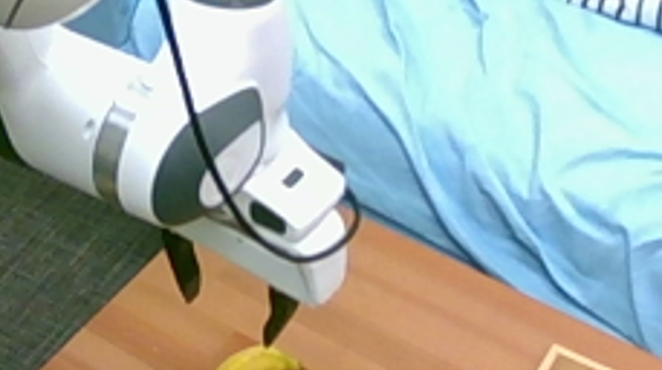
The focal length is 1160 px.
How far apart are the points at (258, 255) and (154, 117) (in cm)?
21.6
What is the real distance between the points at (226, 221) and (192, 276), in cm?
11.6
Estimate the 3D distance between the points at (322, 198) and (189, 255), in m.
0.181
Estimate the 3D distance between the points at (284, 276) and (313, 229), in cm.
6.2
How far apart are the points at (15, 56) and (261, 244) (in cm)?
26.4
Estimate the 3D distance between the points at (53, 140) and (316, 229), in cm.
21.4
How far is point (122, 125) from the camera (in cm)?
73.6
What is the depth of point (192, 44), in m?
0.747
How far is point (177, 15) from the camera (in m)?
0.759
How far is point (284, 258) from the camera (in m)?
0.895
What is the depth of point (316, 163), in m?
0.867
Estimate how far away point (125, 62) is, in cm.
76.6
